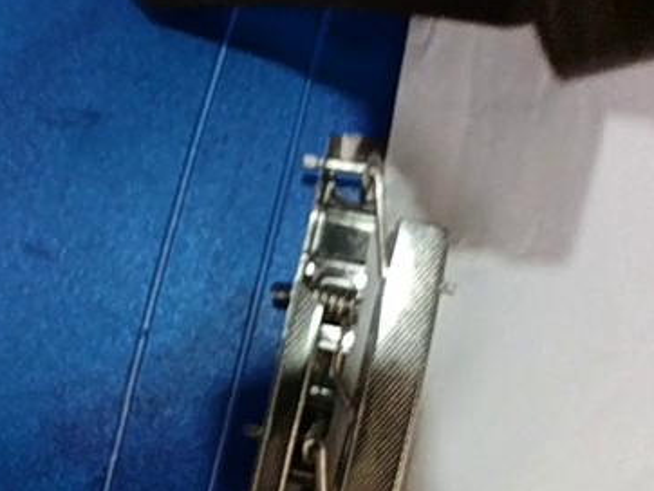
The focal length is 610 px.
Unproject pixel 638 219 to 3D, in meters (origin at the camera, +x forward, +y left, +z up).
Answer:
(0.125, -0.069, 0.007)

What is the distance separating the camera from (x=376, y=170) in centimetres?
11.6

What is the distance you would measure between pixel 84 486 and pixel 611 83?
0.461 feet

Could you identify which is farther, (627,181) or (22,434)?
(627,181)

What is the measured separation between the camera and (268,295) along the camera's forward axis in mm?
111

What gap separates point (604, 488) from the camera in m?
0.112

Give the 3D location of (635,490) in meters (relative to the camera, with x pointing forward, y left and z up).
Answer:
(0.113, -0.067, -0.050)

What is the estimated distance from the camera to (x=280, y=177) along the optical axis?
0.380 ft

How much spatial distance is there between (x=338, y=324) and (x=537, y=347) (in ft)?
0.134

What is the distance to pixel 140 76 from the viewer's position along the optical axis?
0.117 meters

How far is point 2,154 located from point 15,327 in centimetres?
3.5

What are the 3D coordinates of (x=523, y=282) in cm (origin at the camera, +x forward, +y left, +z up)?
(11.8, -3.9, -0.7)

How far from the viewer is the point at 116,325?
0.349 ft

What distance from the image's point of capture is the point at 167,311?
0.355 ft

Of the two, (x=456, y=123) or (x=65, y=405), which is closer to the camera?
(x=65, y=405)

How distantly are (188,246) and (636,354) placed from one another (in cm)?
9.4

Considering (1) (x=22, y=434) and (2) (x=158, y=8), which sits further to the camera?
(2) (x=158, y=8)

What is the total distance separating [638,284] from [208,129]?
3.73 inches

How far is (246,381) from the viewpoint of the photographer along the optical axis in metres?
0.108

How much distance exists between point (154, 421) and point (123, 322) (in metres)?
0.019

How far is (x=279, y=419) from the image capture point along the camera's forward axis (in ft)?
0.335
